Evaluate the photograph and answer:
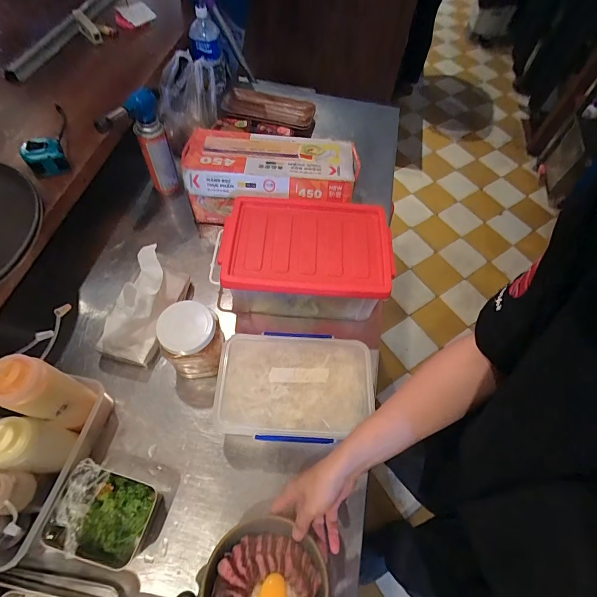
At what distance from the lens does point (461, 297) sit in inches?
80.34

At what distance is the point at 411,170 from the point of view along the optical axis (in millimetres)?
2496

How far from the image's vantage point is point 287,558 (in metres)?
0.482

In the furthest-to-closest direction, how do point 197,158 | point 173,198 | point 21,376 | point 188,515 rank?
point 173,198 → point 197,158 → point 188,515 → point 21,376

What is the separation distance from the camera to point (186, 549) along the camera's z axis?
524mm

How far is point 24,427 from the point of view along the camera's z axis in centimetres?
45.6

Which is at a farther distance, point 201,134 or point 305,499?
point 201,134

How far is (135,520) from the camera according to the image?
1.706 ft

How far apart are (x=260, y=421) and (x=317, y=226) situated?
1.248 ft

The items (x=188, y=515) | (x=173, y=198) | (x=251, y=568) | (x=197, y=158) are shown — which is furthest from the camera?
(x=173, y=198)

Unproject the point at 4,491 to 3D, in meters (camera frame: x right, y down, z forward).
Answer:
(-0.357, 0.235, 0.422)

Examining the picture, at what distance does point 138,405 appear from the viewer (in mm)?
627

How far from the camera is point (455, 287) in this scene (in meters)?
2.005

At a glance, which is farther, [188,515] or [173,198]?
[173,198]

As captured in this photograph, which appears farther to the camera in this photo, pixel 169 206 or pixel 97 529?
pixel 169 206

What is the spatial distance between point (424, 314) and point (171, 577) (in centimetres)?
161.5

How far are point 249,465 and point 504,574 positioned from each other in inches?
15.16

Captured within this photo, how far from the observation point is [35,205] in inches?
22.91

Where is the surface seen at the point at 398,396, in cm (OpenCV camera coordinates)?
(13.4, 13.1, 46.2)

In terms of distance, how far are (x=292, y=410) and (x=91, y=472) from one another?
312 mm

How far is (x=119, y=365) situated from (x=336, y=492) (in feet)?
1.530

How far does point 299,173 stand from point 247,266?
0.782 ft

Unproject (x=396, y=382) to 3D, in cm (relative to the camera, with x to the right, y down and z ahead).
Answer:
(46.2, 39.9, 164.4)
